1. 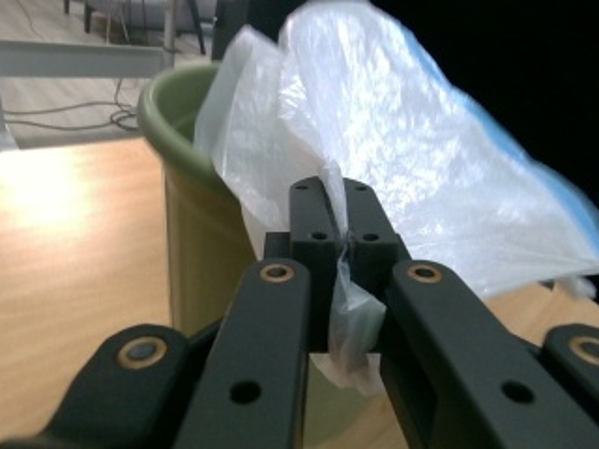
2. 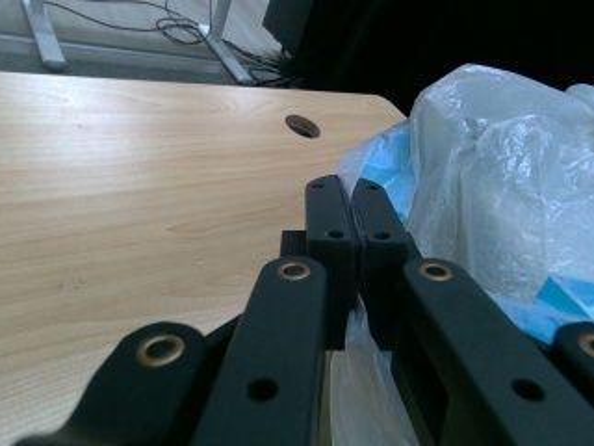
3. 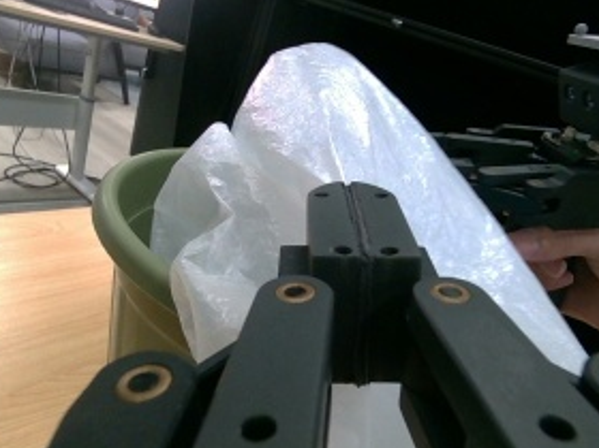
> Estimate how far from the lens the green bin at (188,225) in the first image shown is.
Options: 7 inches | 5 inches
7 inches
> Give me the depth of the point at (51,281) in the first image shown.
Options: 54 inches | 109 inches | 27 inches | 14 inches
14 inches
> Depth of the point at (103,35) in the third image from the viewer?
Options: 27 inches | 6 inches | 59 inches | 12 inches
59 inches
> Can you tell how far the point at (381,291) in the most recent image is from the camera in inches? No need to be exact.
3 inches
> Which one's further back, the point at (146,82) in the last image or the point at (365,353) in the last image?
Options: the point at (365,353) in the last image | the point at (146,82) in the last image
the point at (146,82) in the last image
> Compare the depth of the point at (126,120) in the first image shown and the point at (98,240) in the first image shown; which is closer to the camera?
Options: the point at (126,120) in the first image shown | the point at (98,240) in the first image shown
the point at (98,240) in the first image shown
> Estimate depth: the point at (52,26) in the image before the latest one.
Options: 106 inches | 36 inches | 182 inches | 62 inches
62 inches
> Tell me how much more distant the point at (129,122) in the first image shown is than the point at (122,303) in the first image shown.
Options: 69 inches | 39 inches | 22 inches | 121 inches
69 inches
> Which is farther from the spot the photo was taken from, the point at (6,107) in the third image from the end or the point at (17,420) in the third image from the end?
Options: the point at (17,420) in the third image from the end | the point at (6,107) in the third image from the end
the point at (6,107) in the third image from the end
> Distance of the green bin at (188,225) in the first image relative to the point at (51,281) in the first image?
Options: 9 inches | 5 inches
9 inches
